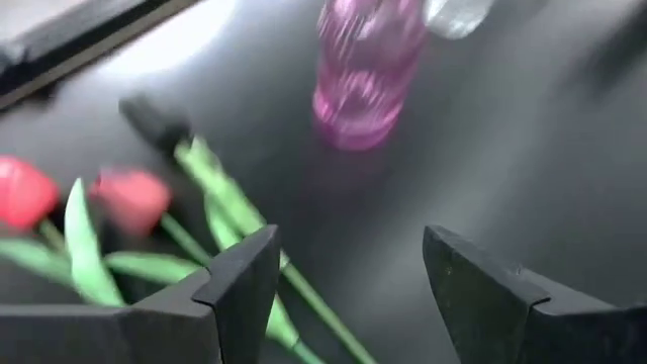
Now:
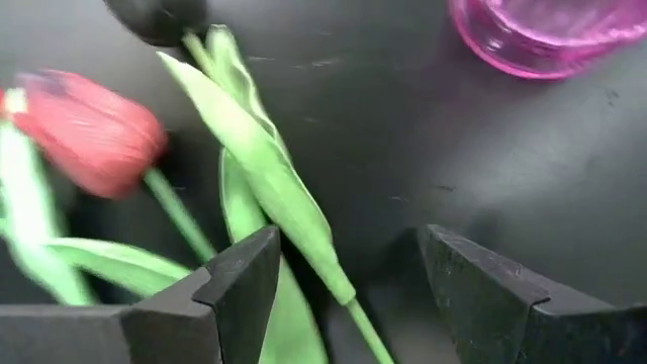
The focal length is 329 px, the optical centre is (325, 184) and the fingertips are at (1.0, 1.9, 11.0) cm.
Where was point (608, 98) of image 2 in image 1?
[403, 152]
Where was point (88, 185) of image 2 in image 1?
[130, 224]
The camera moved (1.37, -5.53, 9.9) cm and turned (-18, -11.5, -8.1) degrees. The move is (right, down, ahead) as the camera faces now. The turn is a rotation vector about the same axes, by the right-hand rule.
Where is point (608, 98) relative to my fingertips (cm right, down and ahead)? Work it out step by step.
Same point in image 1: (403, 152)
Lens distortion: small
Corrected for the turn = (403, 152) rotated by (18, 11.5, 8.1) degrees = (500, 52)
Shift in x = 500 - 608 = -108 px
Pixels from centre = 500 - 325 = 175 px
Depth = (focal length × move right - pixels from centre × move ahead) / shift = (329 × 1.37 - 175 × 9.9) / (-108) = (450.73 - 1732.5) / (-108) = -1281.77 / (-108) = 11.9 cm
Right of the camera ≈ 10.4 cm
Down from the camera ≈ -3.2 cm
From the fingertips = (right, down, depth) - fingertips = (10.4, -3.2, 11.9) - (1.0, 1.9, 11.0) = (9.4, -5.1, 0.9) cm
Between the fingers? no
